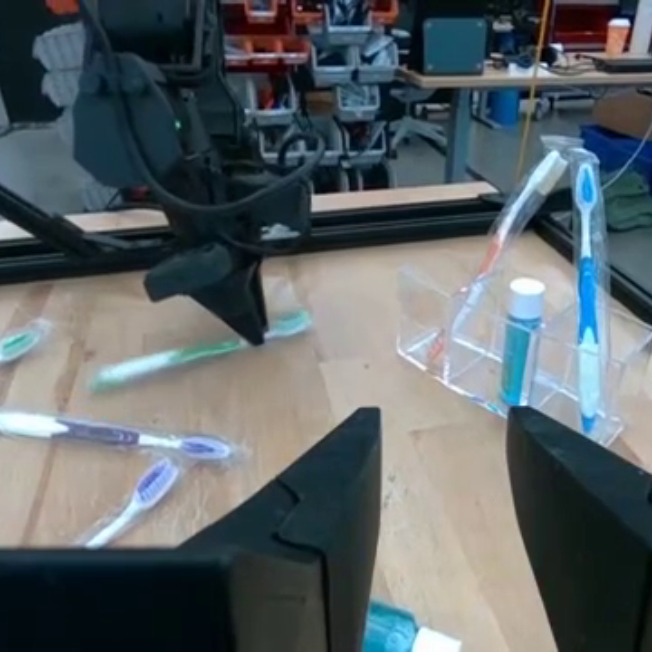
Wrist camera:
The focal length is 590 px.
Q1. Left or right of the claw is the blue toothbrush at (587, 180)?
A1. The lateral correction needed for the blue toothbrush at (587, 180) is to the right.

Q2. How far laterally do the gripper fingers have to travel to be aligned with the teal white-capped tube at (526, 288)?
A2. To be in line with the teal white-capped tube at (526, 288), the fingertips should slide 8.1 cm to the right.

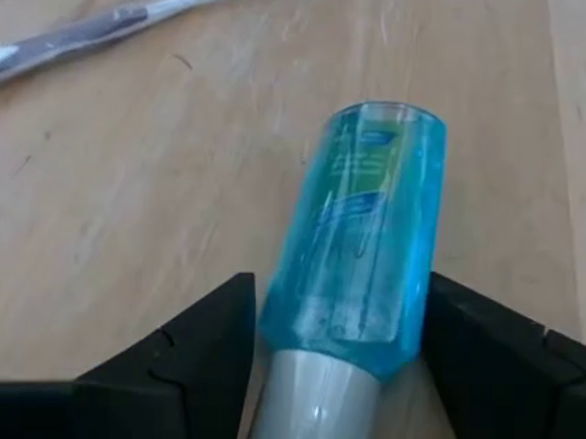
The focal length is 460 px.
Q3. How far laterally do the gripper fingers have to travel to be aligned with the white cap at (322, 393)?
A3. To be in line with the white cap at (322, 393), the fingertips should slide 0.5 cm to the left.

